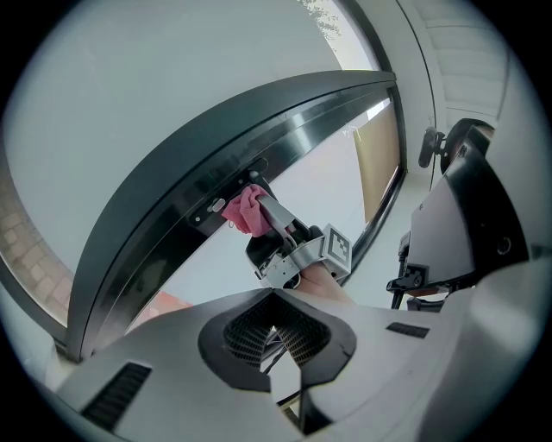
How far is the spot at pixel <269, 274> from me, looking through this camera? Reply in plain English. From where the picture was taken, the spot at pixel <269, 274> is about 7.3 in away.
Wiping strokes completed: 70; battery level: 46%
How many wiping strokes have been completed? 70 strokes
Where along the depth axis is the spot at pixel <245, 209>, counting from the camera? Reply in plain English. The camera sees the spot at pixel <245, 209> at a depth of 8.6 in.
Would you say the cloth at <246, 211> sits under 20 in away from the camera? yep
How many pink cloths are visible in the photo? There is one pink cloth visible.
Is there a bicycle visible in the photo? No, there is not.
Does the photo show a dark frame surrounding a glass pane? Yes, it does.
